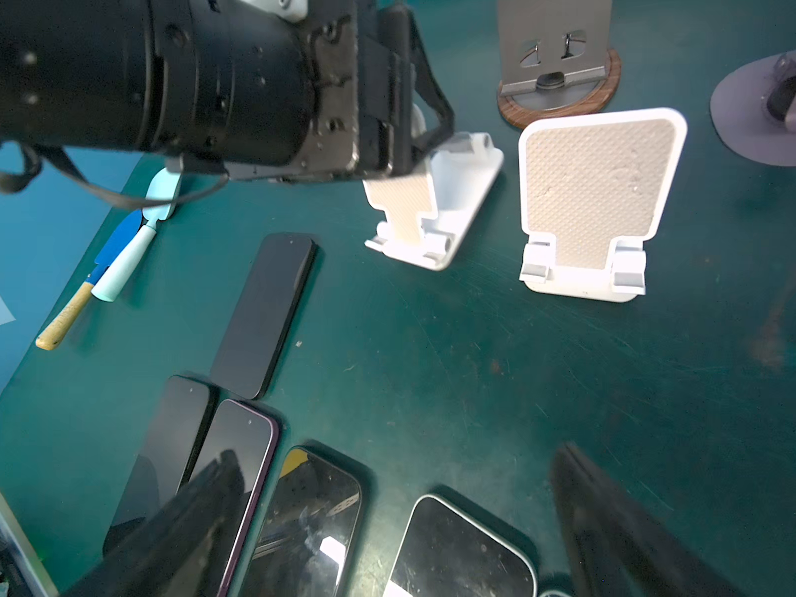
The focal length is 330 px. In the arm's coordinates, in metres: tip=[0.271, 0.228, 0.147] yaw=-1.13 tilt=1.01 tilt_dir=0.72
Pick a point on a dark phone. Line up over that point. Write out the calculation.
Dark phone: at (267, 309)
Going straight down, the gripper lands at: (475, 463)
Gap right in the image ≈ -0.181 m
Gap up in the image ≈ 0.123 m
Image right, in the arm's axes = (cos(yaw), sin(yaw)) = (cos(-1.13), sin(-1.13)) = (0.427, -0.904)
Image up, in the arm's axes = (-sin(yaw), cos(yaw)) = (0.904, 0.427)
Move = gap right × image right + gap up × image up = -0.181 × (0.427, -0.904) + 0.123 × (0.904, 0.427) = (0.034, 0.216) m
New position = tip + move = (0.271, 0.228) + (0.034, 0.216) = (0.305, 0.444) m
Length of the move = √(0.034² + 0.216²) = 0.219 m
Lined up to begin with (within 0.02 m)? 0.219 ≥ 0.02, so no
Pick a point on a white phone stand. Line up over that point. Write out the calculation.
White phone stand: at (427, 227)
Going straight down, the gripper lands at: (475, 463)
Gap right in the image ≈ -0.011 m
Gap up in the image ≈ 0.146 m
Image right, in the arm's axes = (cos(yaw), sin(yaw)) = (cos(-1.13), sin(-1.13)) = (0.427, -0.904)
Image up, in the arm's axes = (-sin(yaw), cos(yaw)) = (0.904, 0.427)
Move = gap right × image right + gap up × image up = -0.011 × (0.427, -0.904) + 0.146 × (0.904, 0.427) = (0.127, 0.072) m
New position = tip + move = (0.271, 0.228) + (0.127, 0.072) = (0.398, 0.300) m
Length of the move = √(0.127² + 0.072²) = 0.146 m
Lined up to begin with (within 0.02 m)? 0.146 ≥ 0.02, so no
